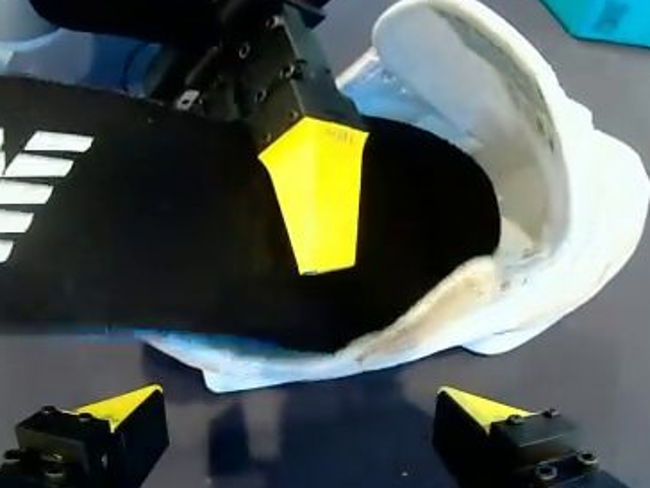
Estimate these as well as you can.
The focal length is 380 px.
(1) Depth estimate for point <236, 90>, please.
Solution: About 0.114 meters
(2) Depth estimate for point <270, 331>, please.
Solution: About 0.091 meters
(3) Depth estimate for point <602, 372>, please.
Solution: About 0.181 meters
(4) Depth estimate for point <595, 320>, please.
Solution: About 0.192 meters
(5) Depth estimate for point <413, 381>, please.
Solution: About 0.189 meters
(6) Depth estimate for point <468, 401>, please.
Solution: About 0.093 meters
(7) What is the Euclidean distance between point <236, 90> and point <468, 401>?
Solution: About 0.118 meters
